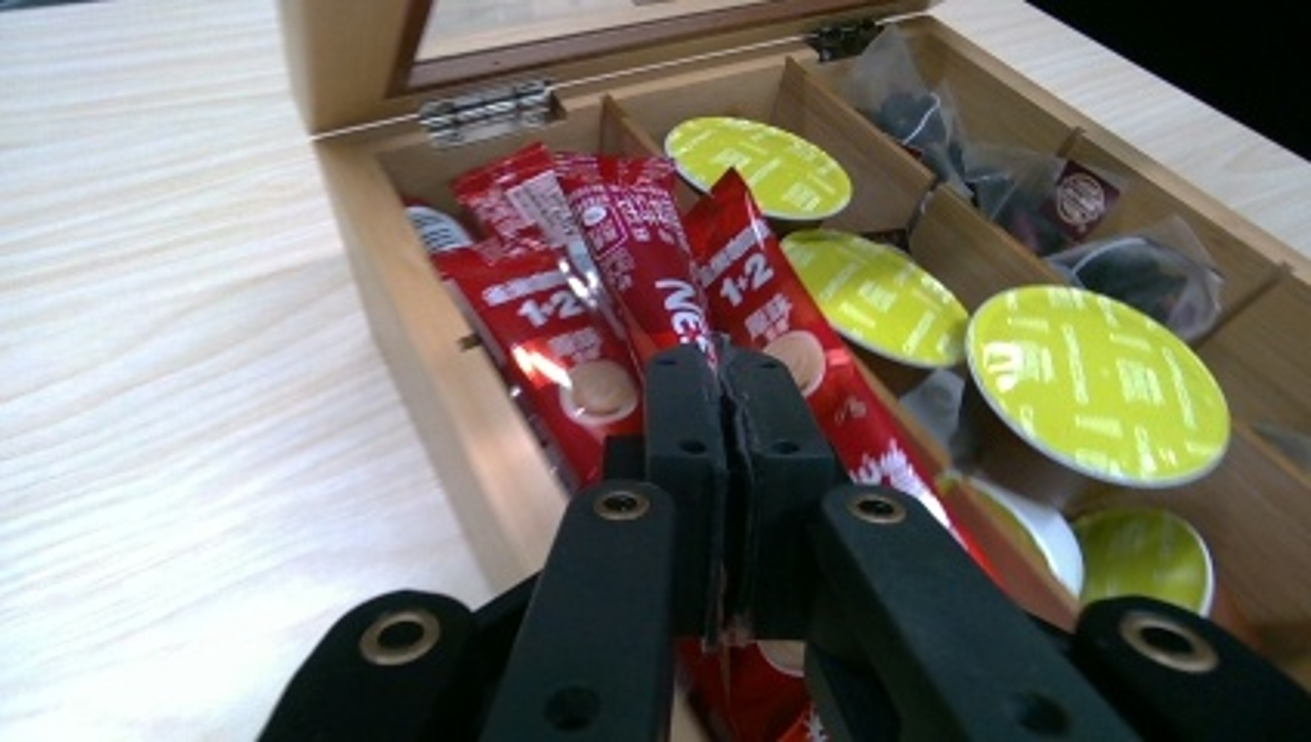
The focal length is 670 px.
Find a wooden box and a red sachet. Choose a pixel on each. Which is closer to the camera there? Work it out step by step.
Wooden box: pixel (706, 57), depth ≈ 21.5 cm
Red sachet: pixel (558, 347), depth ≈ 13.6 cm
Depths: 13.6 < 21.5
Closer to the camera: red sachet
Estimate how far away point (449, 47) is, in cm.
17.1
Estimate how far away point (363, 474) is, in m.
0.195
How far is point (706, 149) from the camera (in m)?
0.185
